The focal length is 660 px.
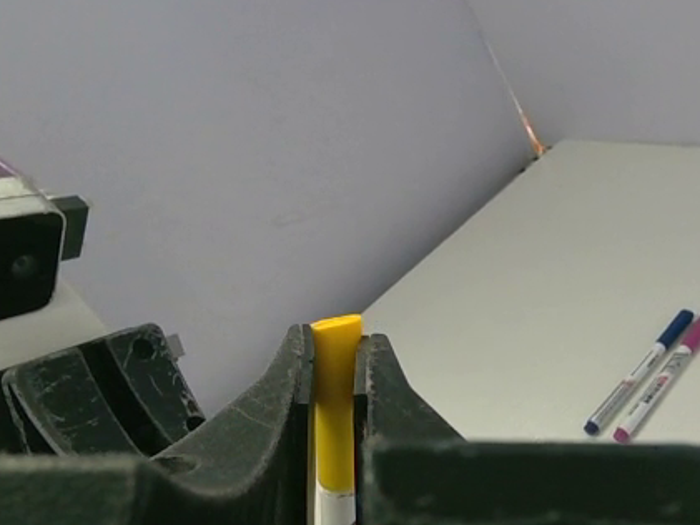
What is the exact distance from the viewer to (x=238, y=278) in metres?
0.813

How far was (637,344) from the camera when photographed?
558mm

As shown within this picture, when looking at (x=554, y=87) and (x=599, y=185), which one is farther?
(x=554, y=87)

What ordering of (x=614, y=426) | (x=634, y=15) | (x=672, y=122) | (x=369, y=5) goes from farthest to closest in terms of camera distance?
1. (x=369, y=5)
2. (x=672, y=122)
3. (x=634, y=15)
4. (x=614, y=426)

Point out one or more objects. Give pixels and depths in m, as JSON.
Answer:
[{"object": "yellow cap", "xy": [335, 391], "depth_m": 0.131}]

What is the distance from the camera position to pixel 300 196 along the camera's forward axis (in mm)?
828

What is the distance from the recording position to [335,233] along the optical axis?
861 mm

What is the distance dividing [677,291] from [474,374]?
0.664 ft

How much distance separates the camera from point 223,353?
824mm

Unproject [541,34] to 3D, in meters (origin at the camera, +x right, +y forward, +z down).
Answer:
(0.243, 0.821, -0.290)

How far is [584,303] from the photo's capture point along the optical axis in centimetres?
63.8

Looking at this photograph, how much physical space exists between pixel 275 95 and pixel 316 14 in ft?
0.366

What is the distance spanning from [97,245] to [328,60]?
13.79 inches

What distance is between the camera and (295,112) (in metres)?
0.803

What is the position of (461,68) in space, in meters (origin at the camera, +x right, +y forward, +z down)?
(0.154, 0.899, -0.267)

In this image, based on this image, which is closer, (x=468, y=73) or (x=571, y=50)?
(x=571, y=50)

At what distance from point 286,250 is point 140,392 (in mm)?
624

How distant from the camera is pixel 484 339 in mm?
672
